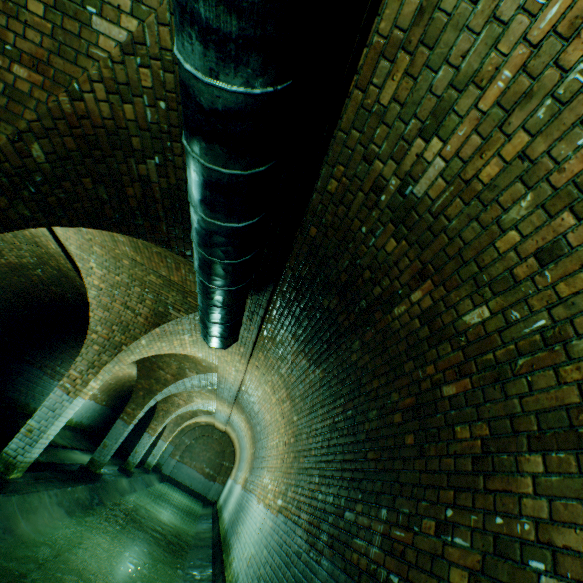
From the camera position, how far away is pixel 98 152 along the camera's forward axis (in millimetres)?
3068

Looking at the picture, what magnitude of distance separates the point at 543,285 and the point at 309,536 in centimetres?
378

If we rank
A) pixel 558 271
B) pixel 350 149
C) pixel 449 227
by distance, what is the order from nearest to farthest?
pixel 558 271
pixel 449 227
pixel 350 149

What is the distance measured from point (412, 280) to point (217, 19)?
2.04 m

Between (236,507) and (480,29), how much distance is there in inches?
523

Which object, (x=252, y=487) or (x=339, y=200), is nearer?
(x=339, y=200)

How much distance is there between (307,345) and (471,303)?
3.07 meters

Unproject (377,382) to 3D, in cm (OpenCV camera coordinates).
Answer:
(87, 92, 320)

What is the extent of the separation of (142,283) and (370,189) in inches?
214

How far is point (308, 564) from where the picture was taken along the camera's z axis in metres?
3.39

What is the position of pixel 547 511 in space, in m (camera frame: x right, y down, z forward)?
(1.11, 0.96, 1.38)

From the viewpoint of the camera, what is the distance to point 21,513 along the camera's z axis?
5.64 meters

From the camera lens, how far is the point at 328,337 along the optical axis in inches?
165

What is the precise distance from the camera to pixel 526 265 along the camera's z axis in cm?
171

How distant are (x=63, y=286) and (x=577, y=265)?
467 inches

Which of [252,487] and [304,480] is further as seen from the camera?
[252,487]

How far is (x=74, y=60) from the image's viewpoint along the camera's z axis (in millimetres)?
2491

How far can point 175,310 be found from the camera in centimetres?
660

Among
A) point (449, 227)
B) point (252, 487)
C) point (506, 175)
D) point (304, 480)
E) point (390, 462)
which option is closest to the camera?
point (506, 175)

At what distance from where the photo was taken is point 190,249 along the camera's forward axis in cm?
459

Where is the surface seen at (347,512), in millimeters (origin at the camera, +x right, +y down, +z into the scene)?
(556, 2200, 3118)

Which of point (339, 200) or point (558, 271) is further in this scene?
point (339, 200)

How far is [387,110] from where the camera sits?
2.17 metres
